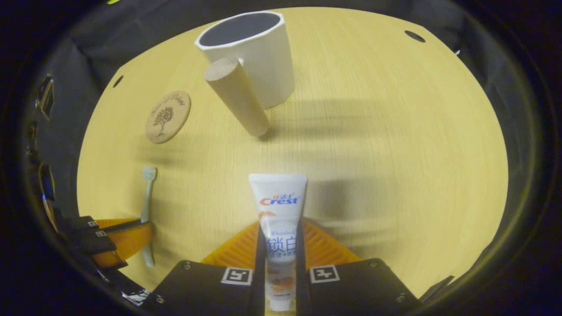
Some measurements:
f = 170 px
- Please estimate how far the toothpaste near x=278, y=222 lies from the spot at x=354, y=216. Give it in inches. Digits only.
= 2.7
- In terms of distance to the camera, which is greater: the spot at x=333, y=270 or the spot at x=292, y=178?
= spot at x=292, y=178
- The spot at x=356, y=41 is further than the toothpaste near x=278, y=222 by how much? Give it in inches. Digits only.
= 2.6
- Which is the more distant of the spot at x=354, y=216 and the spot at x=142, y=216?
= spot at x=142, y=216
